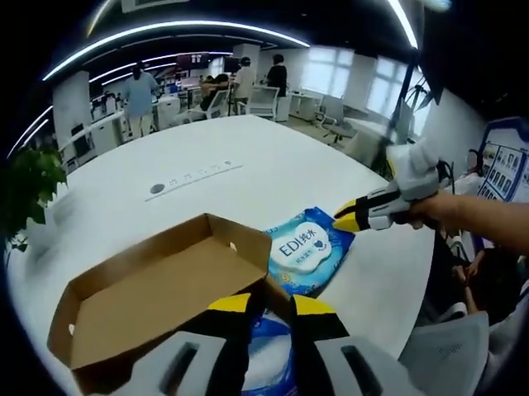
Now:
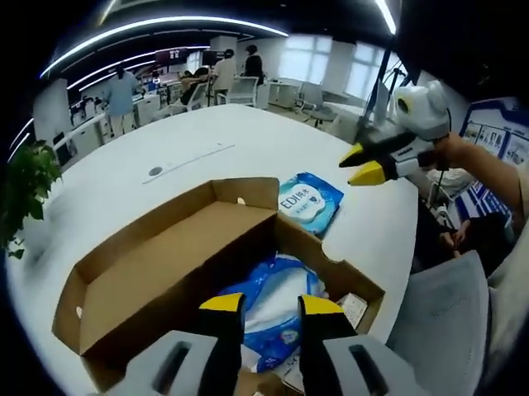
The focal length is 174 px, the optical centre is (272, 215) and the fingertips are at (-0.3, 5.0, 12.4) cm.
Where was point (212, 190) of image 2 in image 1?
[208, 224]
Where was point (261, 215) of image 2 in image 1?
[248, 276]
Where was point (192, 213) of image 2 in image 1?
[186, 247]
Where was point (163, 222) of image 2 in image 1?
[155, 254]
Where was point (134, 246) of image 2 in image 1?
[127, 273]
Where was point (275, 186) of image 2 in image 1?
[266, 243]
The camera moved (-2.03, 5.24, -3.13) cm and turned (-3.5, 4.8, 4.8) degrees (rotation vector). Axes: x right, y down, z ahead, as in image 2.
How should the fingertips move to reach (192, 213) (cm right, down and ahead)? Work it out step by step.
Match in image 1: (186, 247)
Lens distortion: too large to triangulate
Depth ≈ 27.1 cm
Right of the camera ≈ -13.5 cm
Down from the camera ≈ -0.4 cm
Offset = (right, down, depth) - fingertips = (-13.5, -0.4, 27.1) - (-0.3, 5.0, 12.4) = (-13.2, -5.4, 14.7) cm
Between the fingers? no
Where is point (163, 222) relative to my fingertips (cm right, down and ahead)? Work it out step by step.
Match in image 1: (155, 254)
Lens distortion: too large to triangulate
Depth ≈ 23.7 cm
Right of the camera ≈ -17.4 cm
Down from the camera ≈ 1.1 cm
Offset = (right, down, depth) - fingertips = (-17.4, 1.1, 23.7) - (-0.3, 5.0, 12.4) = (-17.1, -3.9, 11.3) cm
Between the fingers? no
